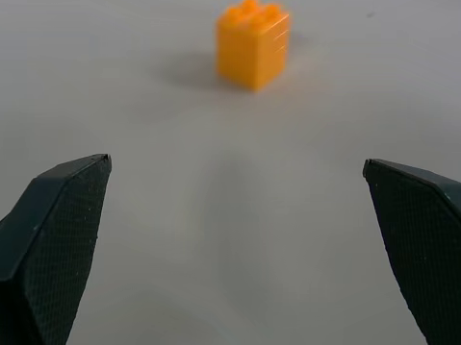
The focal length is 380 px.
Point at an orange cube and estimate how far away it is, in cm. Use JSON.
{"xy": [252, 42], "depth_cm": 21.1}
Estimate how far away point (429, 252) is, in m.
0.073
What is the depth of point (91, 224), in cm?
8.7
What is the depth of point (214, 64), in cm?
24.6
